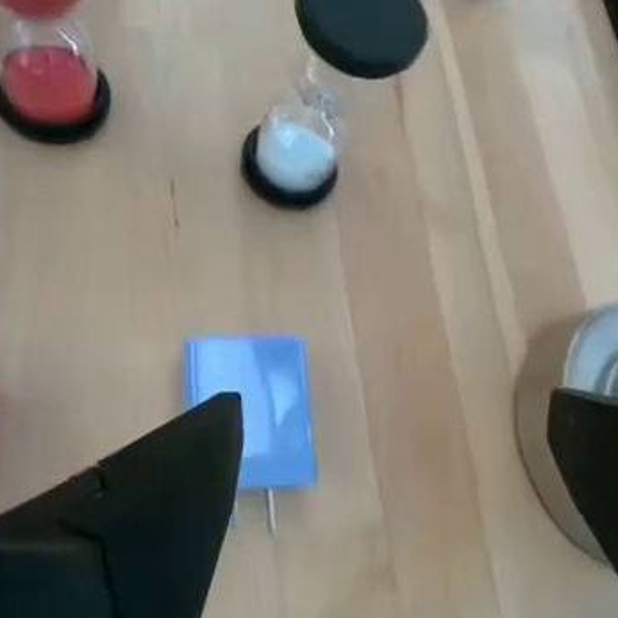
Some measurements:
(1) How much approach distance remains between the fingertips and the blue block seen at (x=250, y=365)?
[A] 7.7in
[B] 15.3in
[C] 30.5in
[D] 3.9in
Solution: [D]
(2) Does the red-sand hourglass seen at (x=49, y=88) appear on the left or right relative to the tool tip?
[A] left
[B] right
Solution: [A]
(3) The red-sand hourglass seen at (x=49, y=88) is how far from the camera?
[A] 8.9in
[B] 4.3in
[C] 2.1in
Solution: [A]
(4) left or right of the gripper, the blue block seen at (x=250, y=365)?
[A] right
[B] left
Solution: [B]
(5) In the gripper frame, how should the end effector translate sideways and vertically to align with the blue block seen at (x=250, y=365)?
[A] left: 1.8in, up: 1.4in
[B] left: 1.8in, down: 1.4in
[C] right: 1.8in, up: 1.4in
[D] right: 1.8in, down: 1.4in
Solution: [B]
